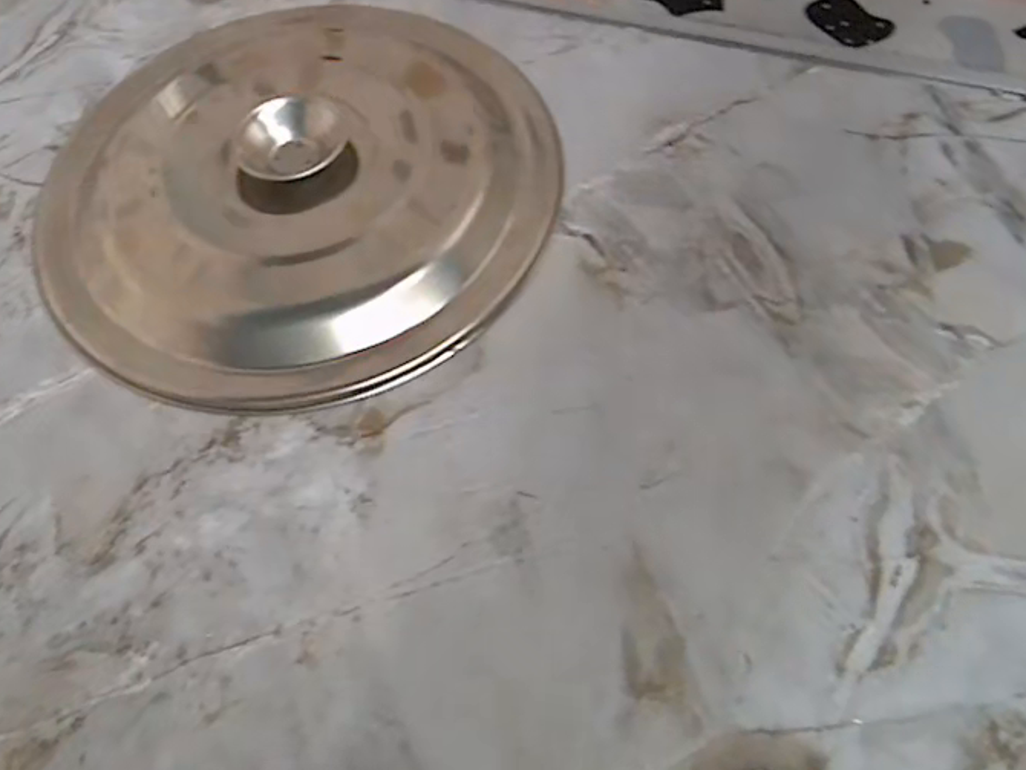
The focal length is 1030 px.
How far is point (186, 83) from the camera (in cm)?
54.2
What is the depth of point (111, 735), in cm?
36.4
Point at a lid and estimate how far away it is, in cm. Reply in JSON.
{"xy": [294, 215], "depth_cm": 47.9}
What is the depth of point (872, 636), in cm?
36.2
